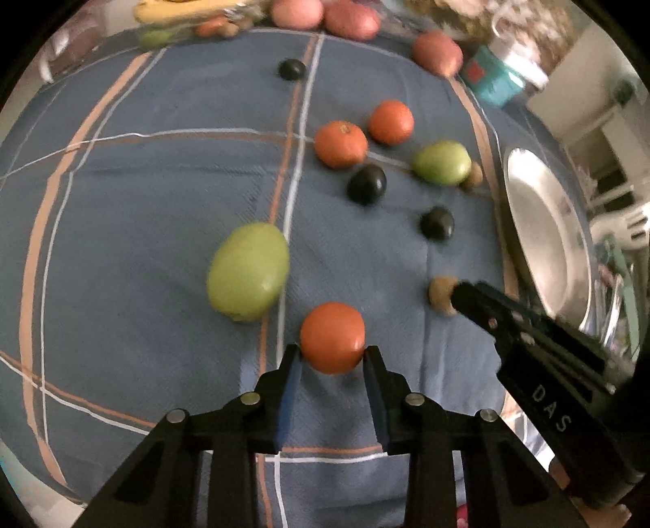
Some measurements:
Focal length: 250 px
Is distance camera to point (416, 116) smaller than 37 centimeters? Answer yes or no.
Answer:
Yes.
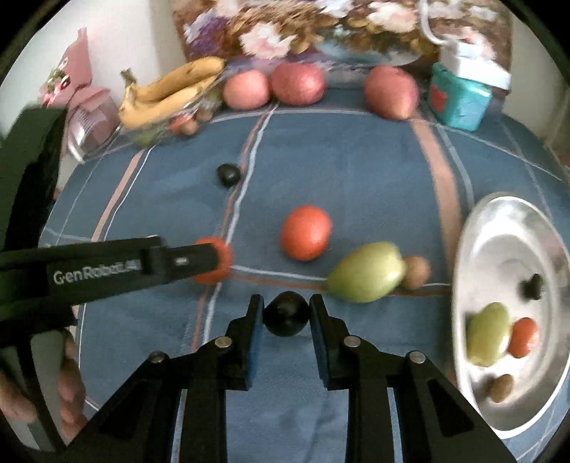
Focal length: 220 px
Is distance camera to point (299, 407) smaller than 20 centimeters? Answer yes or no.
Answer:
Yes.
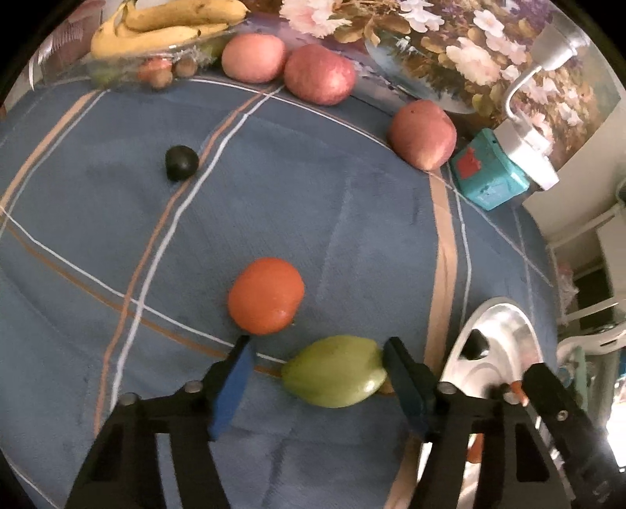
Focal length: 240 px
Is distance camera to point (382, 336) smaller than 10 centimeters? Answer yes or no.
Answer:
No.
